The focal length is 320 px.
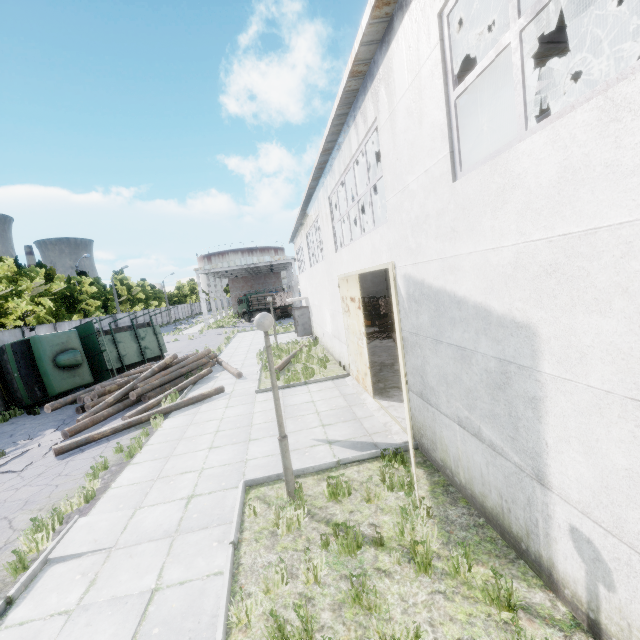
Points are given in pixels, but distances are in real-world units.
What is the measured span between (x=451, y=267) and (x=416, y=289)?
1.25 metres

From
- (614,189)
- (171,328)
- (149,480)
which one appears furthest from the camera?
(171,328)

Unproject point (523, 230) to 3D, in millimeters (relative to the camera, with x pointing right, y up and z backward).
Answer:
(2075, 913, -3264)

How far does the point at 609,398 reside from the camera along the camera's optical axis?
265 centimetres

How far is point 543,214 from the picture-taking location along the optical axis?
3006mm

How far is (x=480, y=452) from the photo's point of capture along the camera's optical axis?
4637 millimetres

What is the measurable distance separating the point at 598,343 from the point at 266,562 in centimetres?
489

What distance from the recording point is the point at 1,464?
9023mm

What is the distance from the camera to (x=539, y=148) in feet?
9.65

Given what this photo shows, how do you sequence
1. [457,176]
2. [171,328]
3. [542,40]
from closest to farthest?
1. [457,176]
2. [542,40]
3. [171,328]

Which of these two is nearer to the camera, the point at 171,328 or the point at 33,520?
the point at 33,520

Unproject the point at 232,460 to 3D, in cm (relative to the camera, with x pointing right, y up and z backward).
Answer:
(-207, -333, -757)

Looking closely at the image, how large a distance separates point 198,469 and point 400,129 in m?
8.15

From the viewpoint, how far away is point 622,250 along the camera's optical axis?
2.39 metres

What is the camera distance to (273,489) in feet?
20.5

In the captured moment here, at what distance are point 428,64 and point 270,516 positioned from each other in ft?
23.4

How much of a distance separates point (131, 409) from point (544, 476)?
44.4ft

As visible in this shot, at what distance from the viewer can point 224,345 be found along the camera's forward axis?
25234 millimetres

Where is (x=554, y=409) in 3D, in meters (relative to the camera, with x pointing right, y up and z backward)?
(2.36, -0.90, -3.22)

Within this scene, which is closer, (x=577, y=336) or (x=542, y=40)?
(x=577, y=336)

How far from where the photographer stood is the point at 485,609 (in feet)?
11.7

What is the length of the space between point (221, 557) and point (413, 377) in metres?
4.54
